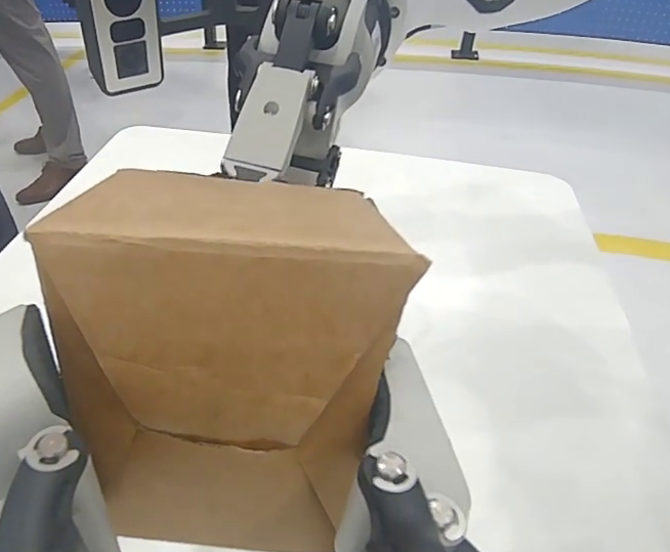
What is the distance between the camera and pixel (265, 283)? From the lens, pixel (265, 283) is about 3.4 in away.
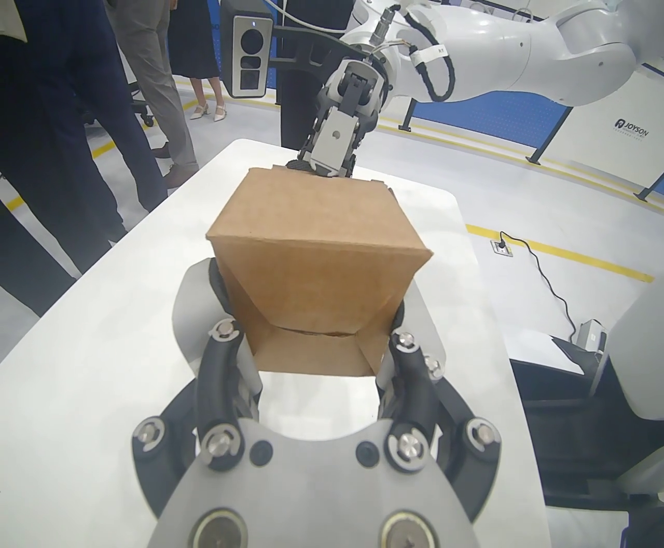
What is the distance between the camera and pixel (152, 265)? From the lens, pixel (152, 265) is about 13.7 in away.
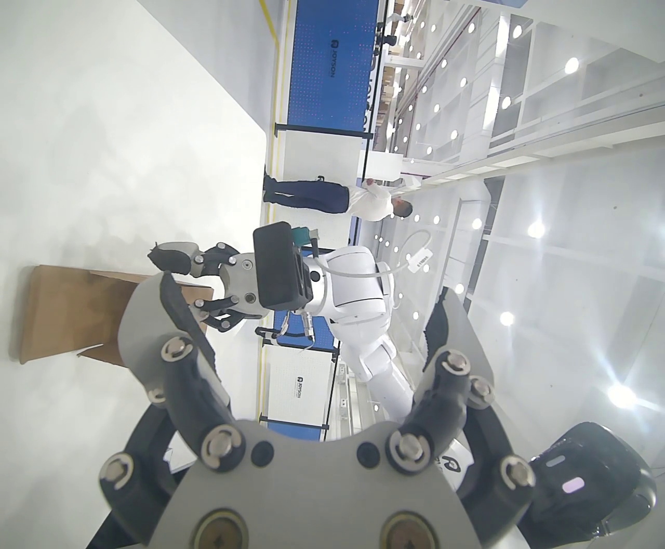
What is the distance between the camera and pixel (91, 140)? From the lens, pixel (91, 140) is about 8.3 in away.
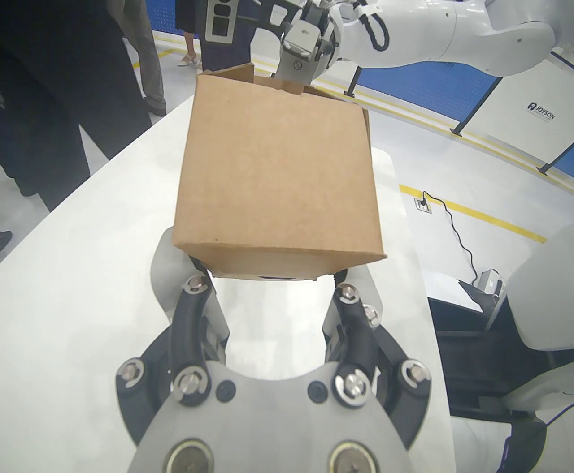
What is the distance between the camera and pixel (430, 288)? From the lens, pixel (430, 288) is about 26.6 in away.
